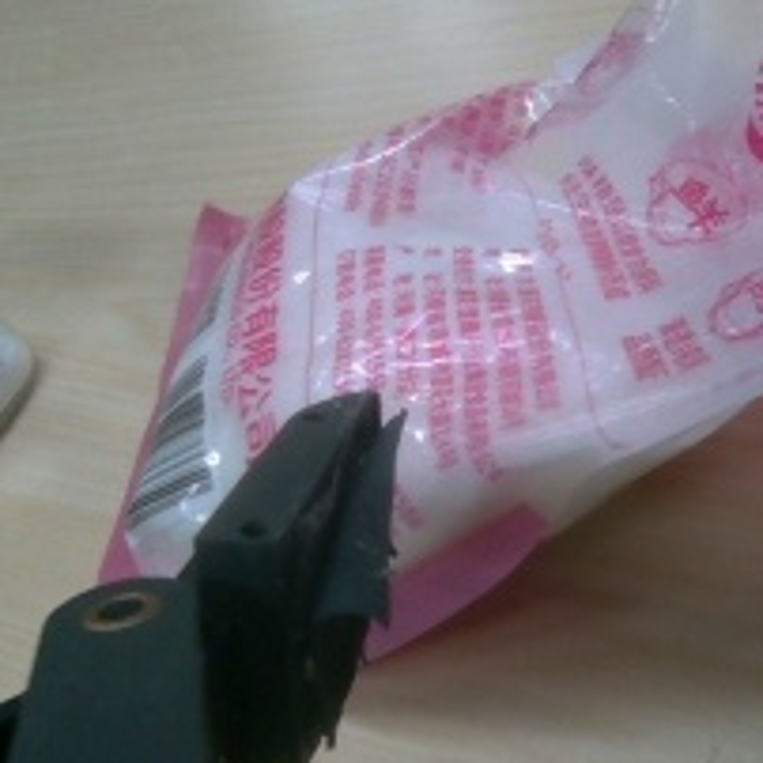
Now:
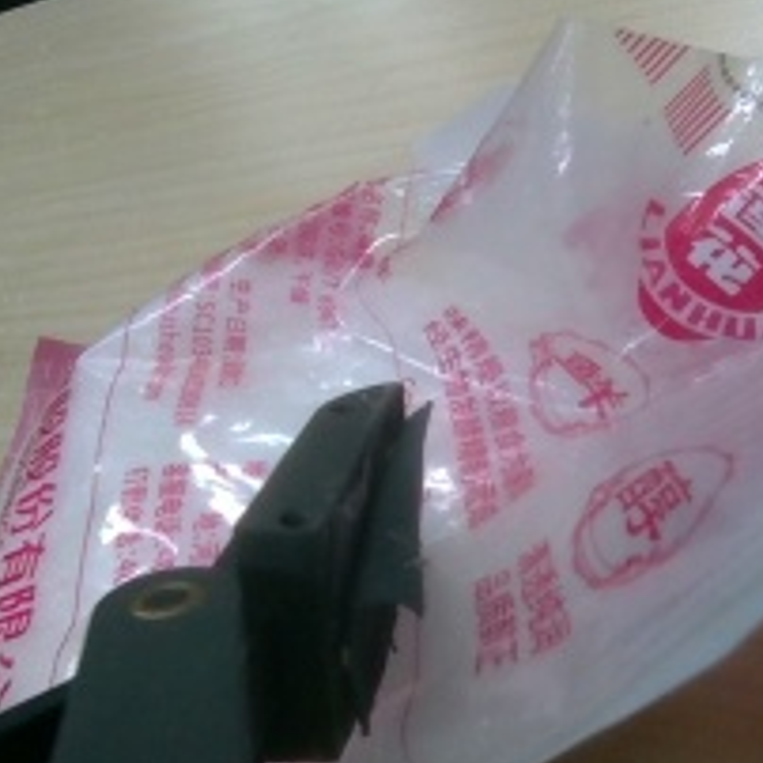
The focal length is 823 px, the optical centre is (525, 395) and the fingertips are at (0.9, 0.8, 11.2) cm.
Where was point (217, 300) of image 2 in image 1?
[397, 158]
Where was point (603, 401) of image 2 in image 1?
[708, 221]
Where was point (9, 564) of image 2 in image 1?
[251, 322]
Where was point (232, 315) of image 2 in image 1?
[407, 170]
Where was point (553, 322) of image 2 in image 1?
[670, 160]
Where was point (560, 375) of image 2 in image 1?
[673, 203]
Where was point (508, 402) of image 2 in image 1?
[629, 228]
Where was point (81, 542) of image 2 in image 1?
[309, 303]
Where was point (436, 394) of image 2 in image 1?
[569, 229]
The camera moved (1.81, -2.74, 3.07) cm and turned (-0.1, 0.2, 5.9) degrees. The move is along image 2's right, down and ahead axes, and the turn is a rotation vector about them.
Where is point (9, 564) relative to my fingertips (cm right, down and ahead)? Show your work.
Same point in image 1: (251, 322)
Lens distortion: small
Corrected for the turn = (251, 322) rotated by (0.1, -0.2, -5.9) degrees = (242, 349)
Parallax in x = 242 − 9 = 233 px
Pixels from centre = 242 − 525 = -283 px
Depth = (focal length × move right − pixels from centre × move ahead) ÷ parallax = (823 × 1.81 − (-283) × 3.07) ÷ 233 = (1489.63 − (-868.81)) ÷ 233 = 2358.44 ÷ 233 = 10.1 cm
Right of the camera = (x − centre x) × depth ÷ focal length = (9 − 525) × 10.1 ÷ 823 = -6.3 cm
Down from the camera = (y − centre y) × depth ÷ focal length = (564 − 395) × 10.1 ÷ 823 = 2.1 cm
Offset = (right, down, depth) − fingertips = (-6.3, 2.1, 10.1) − (0.9, 0.8, 11.2) = (-7.2, 1.3, -1.1) cm
Would closing now pinch that exact spot? no
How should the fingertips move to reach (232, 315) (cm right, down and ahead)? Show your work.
Same point in image 1: (407, 170)
Lens distortion: small
Corrected for the turn = (407, 170) rotated by (0.1, -0.2, -5.9) degrees = (381, 182)
Parallax in x = 381 − 232 = 149 px
Pixels from centre = 381 − 525 = -144 px
Depth = (focal length × move right − pixels from centre × move ahead) ÷ parallax = (823 × 1.81 − (-144) × 3.07) ÷ 149 = (1489.63 − (-442.08)) ÷ 149 = 1931.71 ÷ 149 = 13.0 cm
Right of the camera = (x − centre x) × depth ÷ focal length = (232 − 525) × 13.0 ÷ 823 = -4.6 cm
Down from the camera = (y − centre y) × depth ÷ focal length = (315 − 395) × 13.0 ÷ 823 = -1.3 cm
Offset = (right, down, depth) − fingertips = (-4.6, -1.3, 13.0) − (0.9, 0.8, 11.2) = (-5.5, -2.1, 1.8) cm
Would closing now pinch that exact spot? no
